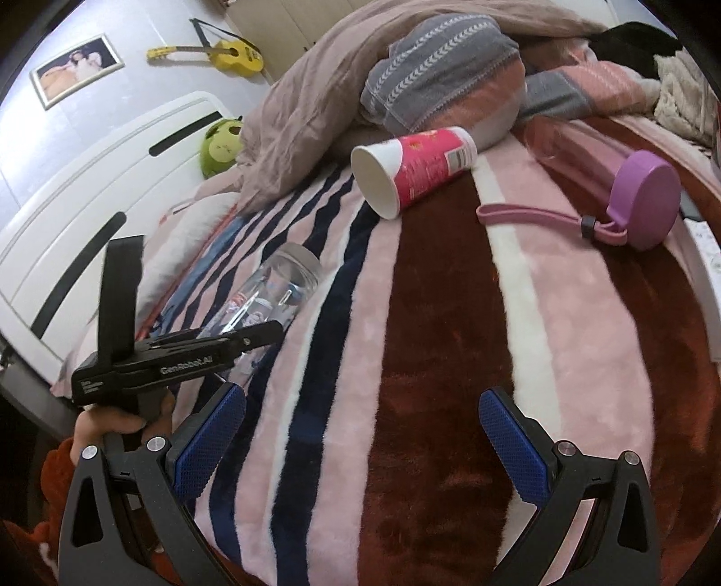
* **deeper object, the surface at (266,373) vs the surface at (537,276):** the surface at (266,373)
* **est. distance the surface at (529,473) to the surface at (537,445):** 9 millimetres
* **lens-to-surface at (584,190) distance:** 160 millimetres
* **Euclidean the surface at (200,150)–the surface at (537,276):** 1333 millimetres
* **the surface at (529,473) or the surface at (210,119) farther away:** the surface at (210,119)
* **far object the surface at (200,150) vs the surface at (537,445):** the surface at (200,150)
